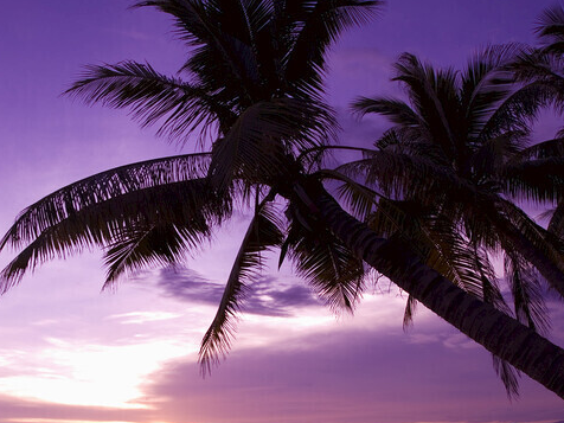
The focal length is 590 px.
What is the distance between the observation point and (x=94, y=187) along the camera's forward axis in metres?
7.09

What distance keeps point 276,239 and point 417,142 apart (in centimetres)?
445

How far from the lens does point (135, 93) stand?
7.72m

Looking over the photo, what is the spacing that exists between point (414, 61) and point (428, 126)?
124 centimetres

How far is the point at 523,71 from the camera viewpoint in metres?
13.0

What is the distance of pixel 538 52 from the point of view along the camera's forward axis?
13373 mm

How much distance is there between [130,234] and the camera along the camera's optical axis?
7.49 metres

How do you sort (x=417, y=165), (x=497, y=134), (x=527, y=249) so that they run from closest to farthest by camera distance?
(x=417, y=165), (x=527, y=249), (x=497, y=134)

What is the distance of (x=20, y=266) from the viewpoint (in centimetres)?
707

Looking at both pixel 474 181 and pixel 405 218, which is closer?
pixel 405 218

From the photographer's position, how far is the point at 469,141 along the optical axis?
39.8 feet

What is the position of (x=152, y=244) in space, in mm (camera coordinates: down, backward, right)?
(515, -8812, -2008)

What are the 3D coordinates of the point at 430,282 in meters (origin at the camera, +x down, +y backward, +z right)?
(0.67, -5.52, 1.33)

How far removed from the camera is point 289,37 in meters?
8.06

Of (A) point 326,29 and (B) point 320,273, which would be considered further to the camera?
(B) point 320,273

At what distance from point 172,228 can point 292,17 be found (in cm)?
323

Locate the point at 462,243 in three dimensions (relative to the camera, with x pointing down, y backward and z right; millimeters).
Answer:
(481, -8470, 2445)

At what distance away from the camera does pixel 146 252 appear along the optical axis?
29.3 feet

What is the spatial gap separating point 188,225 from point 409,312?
237 inches

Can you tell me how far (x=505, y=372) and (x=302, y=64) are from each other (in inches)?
194

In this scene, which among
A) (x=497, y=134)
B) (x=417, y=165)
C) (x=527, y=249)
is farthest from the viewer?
(x=497, y=134)

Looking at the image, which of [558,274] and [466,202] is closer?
[466,202]

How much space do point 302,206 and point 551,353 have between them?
9.77 feet
